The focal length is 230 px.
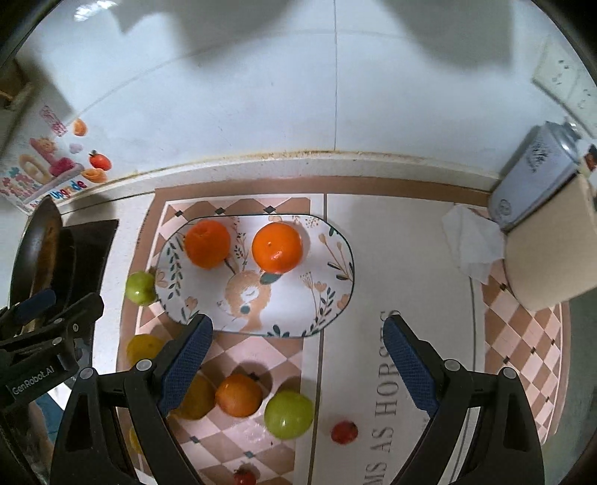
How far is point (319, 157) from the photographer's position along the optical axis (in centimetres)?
31.9

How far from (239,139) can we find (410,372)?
338mm

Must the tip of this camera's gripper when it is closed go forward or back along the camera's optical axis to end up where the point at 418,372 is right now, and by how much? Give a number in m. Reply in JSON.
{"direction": "back", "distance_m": 0.059}

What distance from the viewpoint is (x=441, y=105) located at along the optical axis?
204mm

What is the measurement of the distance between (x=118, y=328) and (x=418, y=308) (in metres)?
0.475

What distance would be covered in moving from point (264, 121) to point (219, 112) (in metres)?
0.063

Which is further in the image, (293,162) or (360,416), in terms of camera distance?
(293,162)

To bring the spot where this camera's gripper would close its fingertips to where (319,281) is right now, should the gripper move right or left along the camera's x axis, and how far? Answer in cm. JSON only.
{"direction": "right", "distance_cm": 2.7}

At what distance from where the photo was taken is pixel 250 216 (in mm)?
310

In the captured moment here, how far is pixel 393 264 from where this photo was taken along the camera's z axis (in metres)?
0.294

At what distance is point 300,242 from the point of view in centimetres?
26.8

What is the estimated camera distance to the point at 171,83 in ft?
0.637

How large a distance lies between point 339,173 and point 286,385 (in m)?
0.316

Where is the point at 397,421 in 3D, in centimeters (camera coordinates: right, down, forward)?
(12.9, 21.5, 21.6)

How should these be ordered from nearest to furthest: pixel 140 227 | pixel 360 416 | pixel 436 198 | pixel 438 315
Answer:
pixel 360 416 → pixel 438 315 → pixel 436 198 → pixel 140 227

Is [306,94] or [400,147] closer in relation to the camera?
[306,94]

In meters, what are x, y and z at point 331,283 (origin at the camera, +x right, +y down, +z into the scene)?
(0.043, 0.036, 0.282)

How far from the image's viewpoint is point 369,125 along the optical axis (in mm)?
263

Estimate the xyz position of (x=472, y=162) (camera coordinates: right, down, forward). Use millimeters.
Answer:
(294, -153, 281)

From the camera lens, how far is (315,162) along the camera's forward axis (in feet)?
1.069

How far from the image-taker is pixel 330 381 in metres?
0.249

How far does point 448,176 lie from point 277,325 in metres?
0.359

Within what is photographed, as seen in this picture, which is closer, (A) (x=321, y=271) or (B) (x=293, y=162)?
(A) (x=321, y=271)

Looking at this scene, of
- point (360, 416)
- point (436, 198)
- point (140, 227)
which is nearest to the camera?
point (360, 416)

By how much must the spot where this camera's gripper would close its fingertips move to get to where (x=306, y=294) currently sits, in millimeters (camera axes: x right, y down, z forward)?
(11, 14, 154)

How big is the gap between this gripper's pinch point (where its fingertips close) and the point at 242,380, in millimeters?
154

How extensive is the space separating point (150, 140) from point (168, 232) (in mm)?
161
